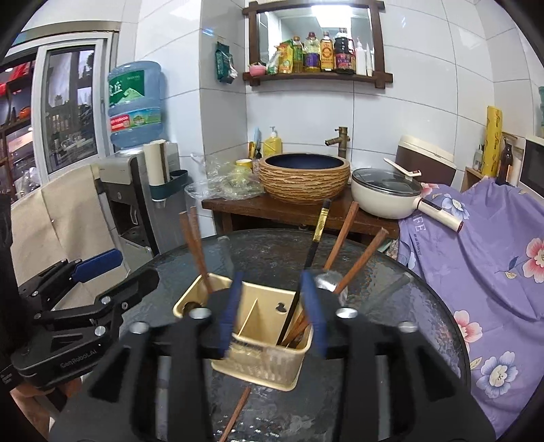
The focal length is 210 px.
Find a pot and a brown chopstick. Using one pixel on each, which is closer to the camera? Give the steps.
Pot: at (386, 194), depth ≈ 59.8 cm
Brown chopstick: at (354, 207), depth ≈ 19.1 cm
Compare the depths: 19.1 < 59.8
Closer: brown chopstick
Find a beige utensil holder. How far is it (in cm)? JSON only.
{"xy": [254, 358], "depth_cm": 18.5}
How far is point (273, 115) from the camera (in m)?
1.05
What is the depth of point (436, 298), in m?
0.34
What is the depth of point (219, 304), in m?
0.09
